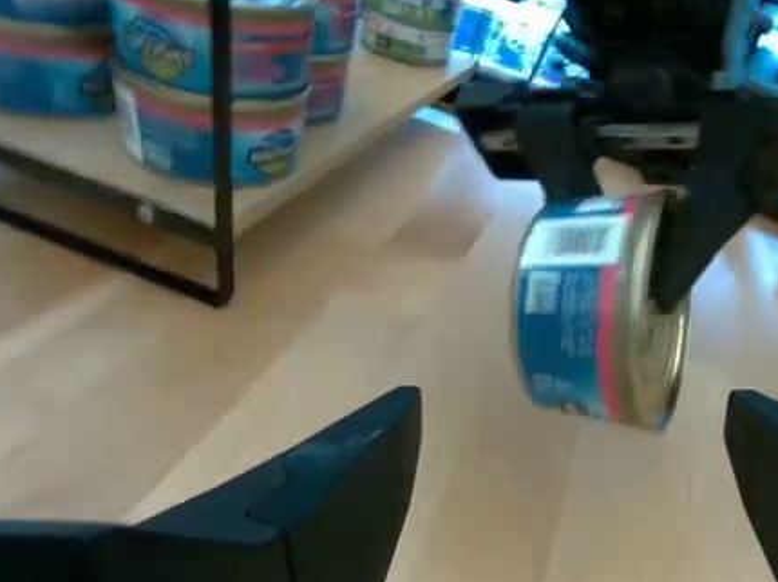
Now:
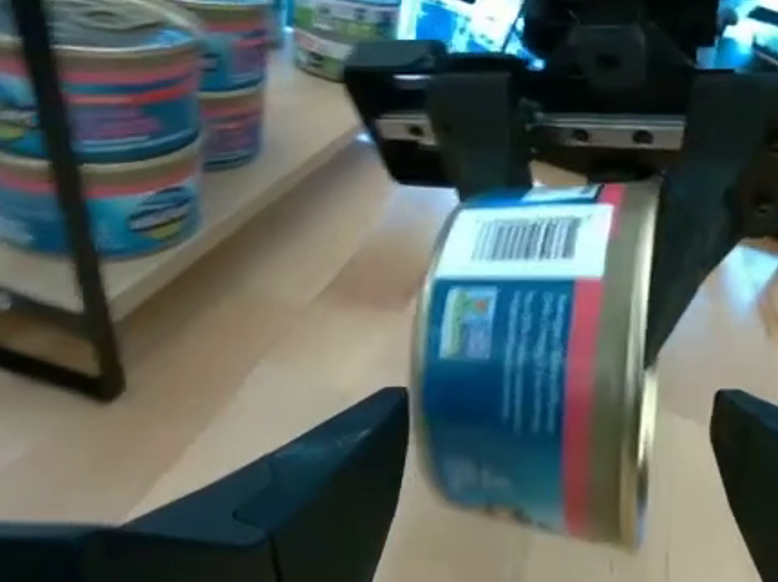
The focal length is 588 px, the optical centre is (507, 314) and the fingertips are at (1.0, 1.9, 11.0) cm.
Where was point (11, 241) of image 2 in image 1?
[153, 166]
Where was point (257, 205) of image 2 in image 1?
[340, 157]
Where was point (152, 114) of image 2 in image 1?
[279, 64]
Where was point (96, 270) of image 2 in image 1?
[230, 191]
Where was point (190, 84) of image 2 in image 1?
[306, 42]
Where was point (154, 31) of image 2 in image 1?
out of view
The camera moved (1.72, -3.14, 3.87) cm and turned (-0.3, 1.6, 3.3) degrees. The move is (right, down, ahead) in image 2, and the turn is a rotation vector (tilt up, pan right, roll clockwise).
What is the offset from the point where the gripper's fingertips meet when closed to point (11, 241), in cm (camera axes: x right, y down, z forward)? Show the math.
Same point in image 1: (153, 166)
Lens distortion: small
Corrected for the turn = (153, 166) rotated by (0.3, -1.6, -3.3) degrees = (122, 182)
Disparity in x = 122 − 11 = 111 px
Pixels from centre = 122 − 507 = -385 px
Depth = (focal length × move right − pixels from centre × move ahead) / disparity = (588 × 1.72 − (-385) × 3.87) / 111 = (1011.36 − (-1489.95)) / 111 = 2501.31 / 111 = 22.5 cm
Right of the camera ≈ -19.3 cm
Down from the camera ≈ -2.8 cm
From the fingertips = (right, down, depth) − fingertips = (-19.3, -2.8, 22.5) − (1.0, 1.9, 11.0) = (-20.3, -4.7, 11.5) cm
Between the fingers? no
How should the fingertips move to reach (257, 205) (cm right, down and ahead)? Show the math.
Same point in image 1: (340, 157)
Lens distortion: small
Corrected for the turn = (340, 157) rotated by (0.3, -1.6, -3.3) degrees = (313, 163)
Disparity in x = 313 − 257 = 56 px
Pixels from centre = 313 − 507 = -194 px
Depth = (focal length × move right − pixels from centre × move ahead) / disparity = (588 × 1.72 − (-194) × 3.87) / 56 = (1011.36 − (-750.78)) / 56 = 1762.14 / 56 = 31.5 cm
Right of the camera ≈ -13.5 cm
Down from the camera ≈ -5.9 cm
From the fingertips = (right, down, depth) − fingertips = (-13.5, -5.9, 31.5) − (1.0, 1.9, 11.0) = (-14.5, -7.8, 20.5) cm
Between the fingers? no
